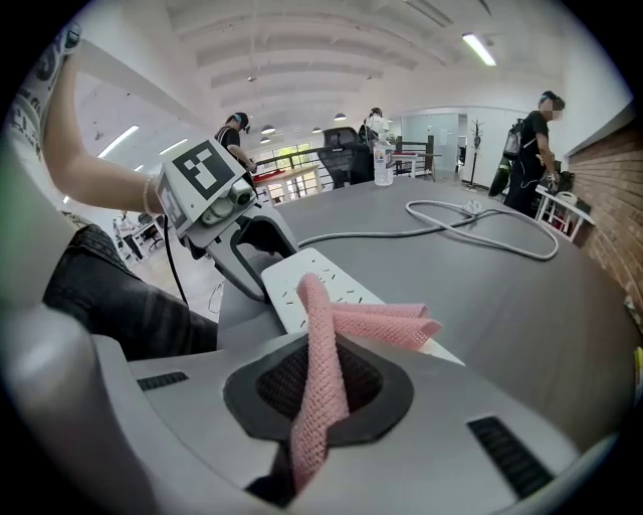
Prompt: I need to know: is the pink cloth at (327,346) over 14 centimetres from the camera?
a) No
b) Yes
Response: a)

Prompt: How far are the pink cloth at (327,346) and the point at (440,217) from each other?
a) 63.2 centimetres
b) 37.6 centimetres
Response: b)

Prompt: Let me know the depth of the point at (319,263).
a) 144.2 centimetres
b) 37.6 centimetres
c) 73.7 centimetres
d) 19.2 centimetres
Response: d)

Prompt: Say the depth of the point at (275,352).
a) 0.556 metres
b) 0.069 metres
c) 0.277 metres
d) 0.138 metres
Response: b)

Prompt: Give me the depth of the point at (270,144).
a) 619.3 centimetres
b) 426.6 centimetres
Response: b)

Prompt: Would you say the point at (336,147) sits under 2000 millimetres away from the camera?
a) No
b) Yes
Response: b)

